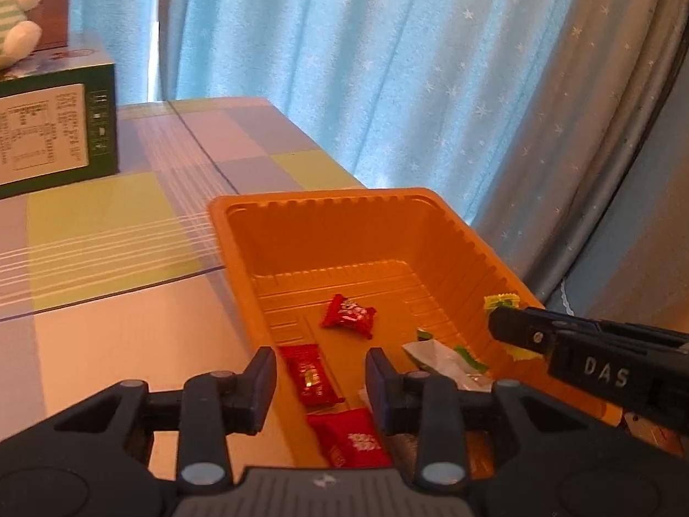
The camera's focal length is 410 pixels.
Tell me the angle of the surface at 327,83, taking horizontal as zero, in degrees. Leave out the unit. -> 87
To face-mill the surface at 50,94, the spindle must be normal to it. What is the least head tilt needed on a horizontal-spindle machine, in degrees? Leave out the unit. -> 5
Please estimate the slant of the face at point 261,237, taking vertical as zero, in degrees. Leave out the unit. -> 15
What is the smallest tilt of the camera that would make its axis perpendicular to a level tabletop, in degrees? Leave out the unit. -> 52
